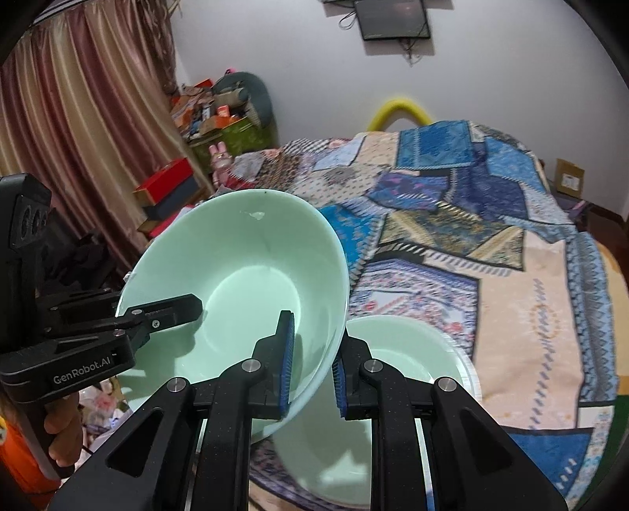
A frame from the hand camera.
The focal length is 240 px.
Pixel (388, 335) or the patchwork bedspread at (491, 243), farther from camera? The patchwork bedspread at (491, 243), by depth.
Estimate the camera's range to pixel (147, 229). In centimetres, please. It's roughly 93.1 centimeters from the lens.
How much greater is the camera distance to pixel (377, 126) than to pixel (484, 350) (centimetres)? Looks like 115.6 centimeters.
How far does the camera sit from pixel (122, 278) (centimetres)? About 136.6 centimeters from the camera.
